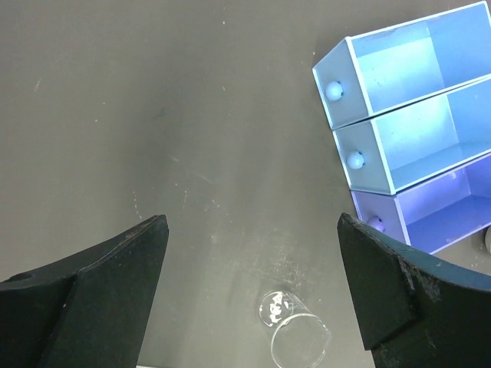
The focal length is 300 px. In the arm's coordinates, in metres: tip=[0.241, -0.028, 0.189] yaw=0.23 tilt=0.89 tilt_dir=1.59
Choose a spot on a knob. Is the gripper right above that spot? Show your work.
Knob: at (334, 92)
Going straight down, the gripper lands at: (212, 202)
Error right in the picture ≈ 0.118 m
Error up in the picture ≈ 0.111 m
Picture right, in the arm's axes = (cos(yaw), sin(yaw)) = (cos(0.23), sin(0.23)) = (0.974, 0.228)
Picture up, in the arm's axes = (-sin(yaw), cos(yaw)) = (-0.228, 0.974)
Move = error right × picture right + error up × picture up = 0.118 × (0.974, 0.228) + 0.111 × (-0.228, 0.974) = (0.090, 0.135) m
New position = tip + move = (0.241, -0.028) + (0.090, 0.135) = (0.331, 0.107) m
Length of the move = √(0.090² + 0.135²) = 0.162 m
Lined up (within 0.02 m)? 0.162 ≥ 0.02, so no
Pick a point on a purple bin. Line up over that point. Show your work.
Purple bin: at (446, 208)
Going straight down, the gripper lands at: (212, 202)
Error right in the picture ≈ 0.293 m
Error up in the picture ≈ -0.015 m
Picture right, in the arm's axes = (cos(yaw), sin(yaw)) = (cos(0.23), sin(0.23)) = (0.974, 0.228)
Picture up, in the arm's axes = (-sin(yaw), cos(yaw)) = (-0.228, 0.974)
Move = error right × picture right + error up × picture up = 0.293 × (0.974, 0.228) + (-0.015) × (-0.228, 0.974) = (0.289, 0.052) m
New position = tip + move = (0.241, -0.028) + (0.289, 0.052) = (0.530, 0.024) m
Length of the move = √(0.289² + 0.052²) = 0.294 m
Already lined up (within 0.02 m)? 0.294 ≥ 0.02, so no
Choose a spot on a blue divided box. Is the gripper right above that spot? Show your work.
Blue divided box: at (377, 72)
Going straight down, the gripper lands at: (212, 202)
Error right in the picture ≈ 0.194 m
Error up in the picture ≈ 0.150 m
Picture right, in the arm's axes = (cos(yaw), sin(yaw)) = (cos(0.23), sin(0.23)) = (0.974, 0.228)
Picture up, in the arm's axes = (-sin(yaw), cos(yaw)) = (-0.228, 0.974)
Move = error right × picture right + error up × picture up = 0.194 × (0.974, 0.228) + 0.150 × (-0.228, 0.974) = (0.155, 0.190) m
New position = tip + move = (0.241, -0.028) + (0.155, 0.190) = (0.396, 0.162) m
Length of the move = √(0.155² + 0.190²) = 0.245 m
Lined up (within 0.02 m)? 0.245 ≥ 0.02, so no
